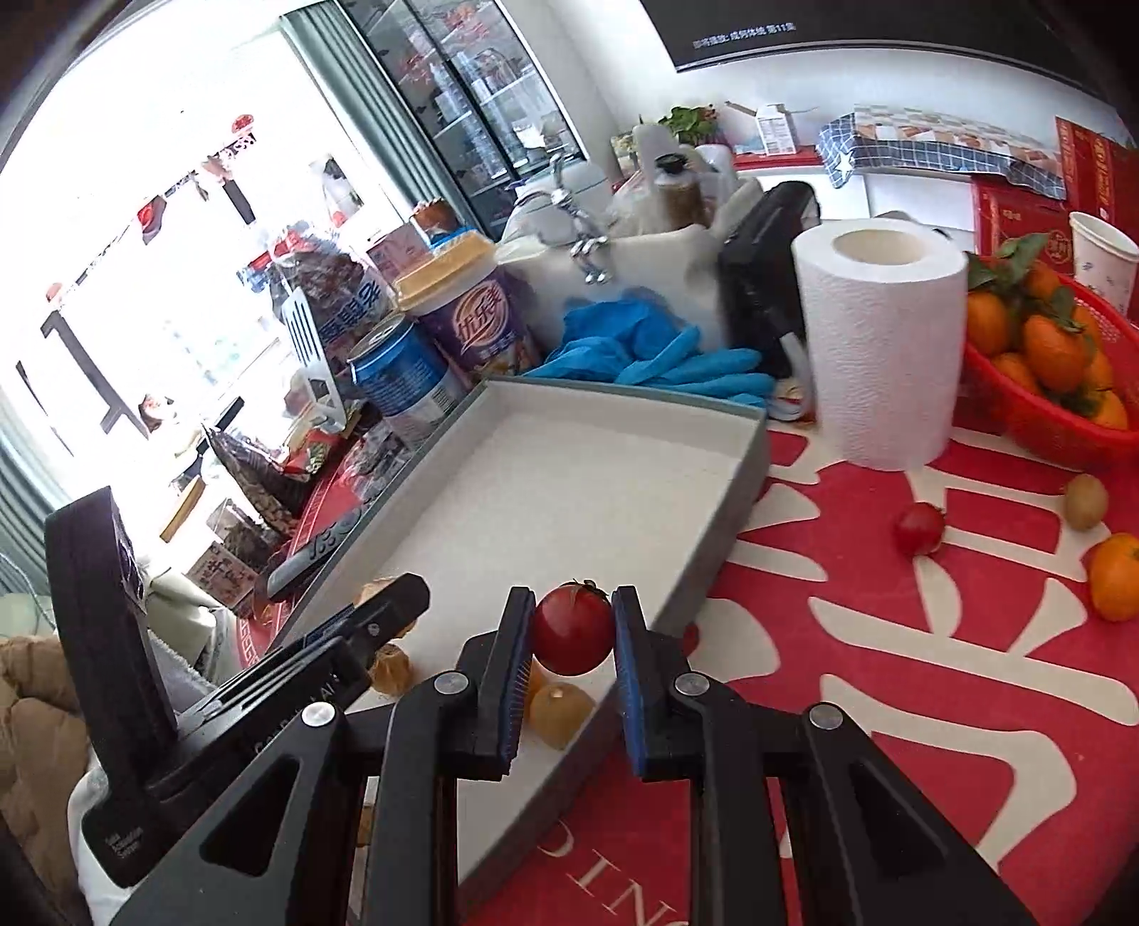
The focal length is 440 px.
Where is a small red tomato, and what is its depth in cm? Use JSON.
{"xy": [571, 627], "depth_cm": 10.6}
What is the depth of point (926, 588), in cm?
13.0
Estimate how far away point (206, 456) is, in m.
0.468
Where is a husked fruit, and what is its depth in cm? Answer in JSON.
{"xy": [390, 667], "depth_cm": 18.9}
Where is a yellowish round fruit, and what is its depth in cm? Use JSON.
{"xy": [559, 713], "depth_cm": 14.2}
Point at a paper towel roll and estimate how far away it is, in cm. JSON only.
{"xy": [880, 342], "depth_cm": 12.9}
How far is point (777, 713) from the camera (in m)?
0.073
